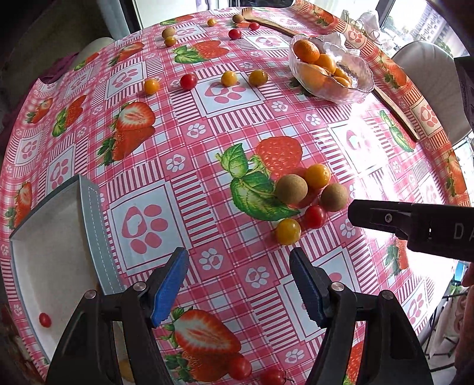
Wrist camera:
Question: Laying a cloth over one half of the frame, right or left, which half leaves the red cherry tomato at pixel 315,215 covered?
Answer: right

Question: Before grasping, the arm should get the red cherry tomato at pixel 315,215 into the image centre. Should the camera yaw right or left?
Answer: right

